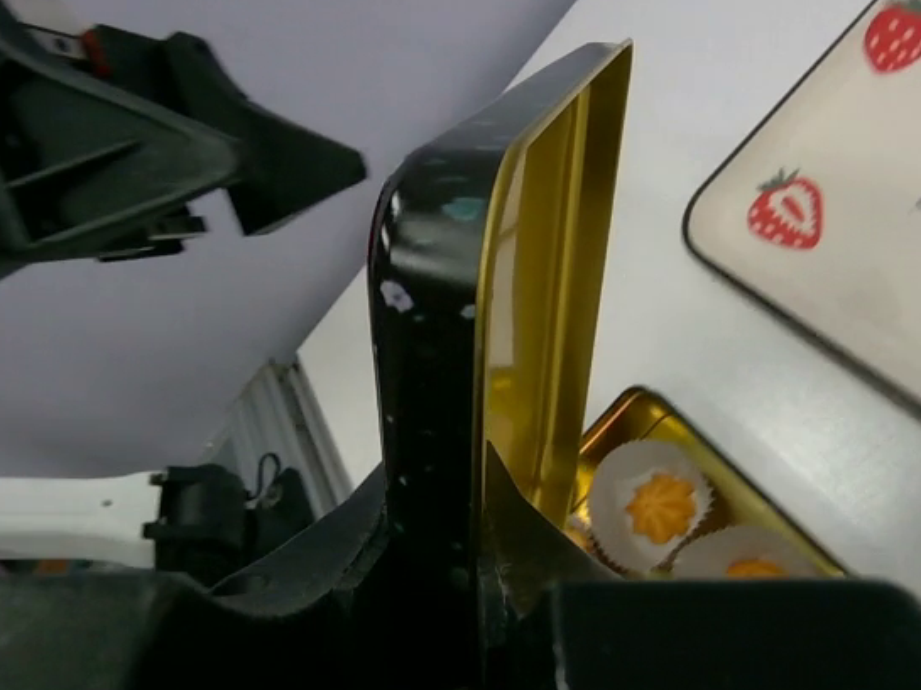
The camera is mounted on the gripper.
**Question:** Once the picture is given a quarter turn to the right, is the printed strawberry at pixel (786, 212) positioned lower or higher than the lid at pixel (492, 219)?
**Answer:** Lower

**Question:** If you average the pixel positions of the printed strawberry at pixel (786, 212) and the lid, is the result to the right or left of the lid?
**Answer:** Right

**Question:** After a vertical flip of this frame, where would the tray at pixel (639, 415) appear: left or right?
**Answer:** Right

